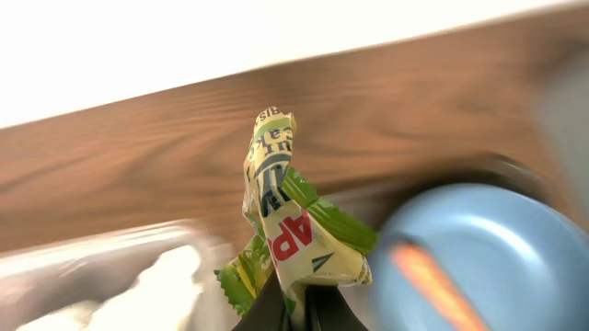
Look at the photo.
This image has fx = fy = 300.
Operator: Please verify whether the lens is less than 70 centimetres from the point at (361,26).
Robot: yes
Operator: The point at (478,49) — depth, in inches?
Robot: 14.1 inches
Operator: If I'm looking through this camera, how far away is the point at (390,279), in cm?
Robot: 29.0 centimetres
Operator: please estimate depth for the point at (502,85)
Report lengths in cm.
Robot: 34.4 centimetres
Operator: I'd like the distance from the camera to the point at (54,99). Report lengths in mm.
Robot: 335 millimetres
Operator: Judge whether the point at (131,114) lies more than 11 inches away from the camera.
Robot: yes
